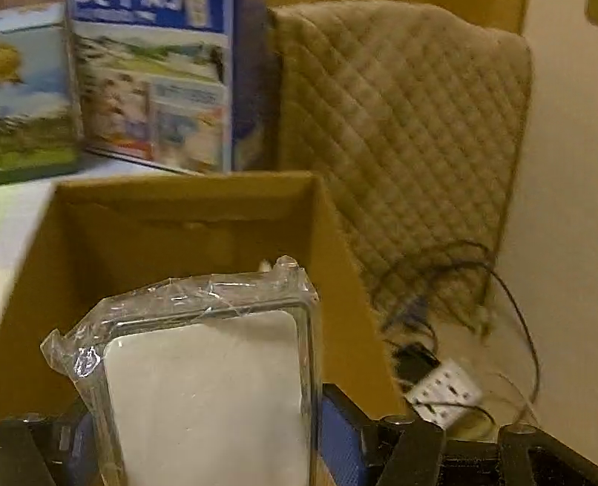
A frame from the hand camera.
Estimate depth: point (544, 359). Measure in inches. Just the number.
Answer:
32.4
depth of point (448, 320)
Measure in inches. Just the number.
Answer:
38.3
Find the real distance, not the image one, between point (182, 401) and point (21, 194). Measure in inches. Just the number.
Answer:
23.3
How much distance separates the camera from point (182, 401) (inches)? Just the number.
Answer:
4.7
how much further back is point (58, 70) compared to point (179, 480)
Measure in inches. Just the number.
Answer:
17.8
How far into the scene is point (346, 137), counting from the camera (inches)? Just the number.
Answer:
29.9
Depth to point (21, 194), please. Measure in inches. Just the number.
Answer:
24.1
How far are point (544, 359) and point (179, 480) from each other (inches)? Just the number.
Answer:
32.9
